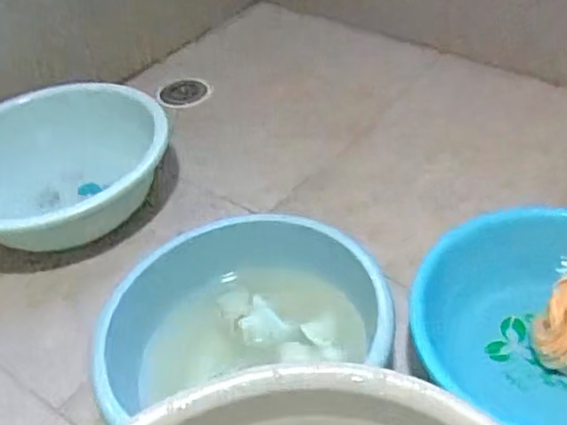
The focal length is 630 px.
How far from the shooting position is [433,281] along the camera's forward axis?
0.746 m

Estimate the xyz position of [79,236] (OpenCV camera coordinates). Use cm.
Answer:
(-29.5, 3.3, 98.2)

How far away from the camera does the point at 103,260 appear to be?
3.228 ft

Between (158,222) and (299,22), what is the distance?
419 mm

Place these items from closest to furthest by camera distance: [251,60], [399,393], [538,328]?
[399,393], [538,328], [251,60]

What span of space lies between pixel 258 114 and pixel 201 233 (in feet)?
1.834

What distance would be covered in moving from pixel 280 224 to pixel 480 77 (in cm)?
55.6

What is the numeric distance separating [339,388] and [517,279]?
0.446 meters

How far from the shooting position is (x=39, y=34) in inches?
48.70

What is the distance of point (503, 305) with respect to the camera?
764 mm

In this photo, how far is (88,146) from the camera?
3.419 ft

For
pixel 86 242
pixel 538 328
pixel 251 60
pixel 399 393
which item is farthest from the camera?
pixel 251 60

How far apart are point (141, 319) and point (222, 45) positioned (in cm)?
61.0

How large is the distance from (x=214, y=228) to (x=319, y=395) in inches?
16.69

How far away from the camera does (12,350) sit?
2.974 ft

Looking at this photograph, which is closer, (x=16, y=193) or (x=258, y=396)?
(x=258, y=396)

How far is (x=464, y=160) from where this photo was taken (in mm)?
1019

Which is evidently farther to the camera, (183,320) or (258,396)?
(183,320)

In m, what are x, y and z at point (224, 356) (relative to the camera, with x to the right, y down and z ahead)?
(-0.066, 0.167, 0.763)

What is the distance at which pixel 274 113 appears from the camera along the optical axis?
127.7cm

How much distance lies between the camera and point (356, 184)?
0.984 m

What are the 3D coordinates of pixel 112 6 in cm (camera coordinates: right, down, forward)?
(-28.8, -35.4, 111.0)

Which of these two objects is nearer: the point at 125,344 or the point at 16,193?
the point at 125,344
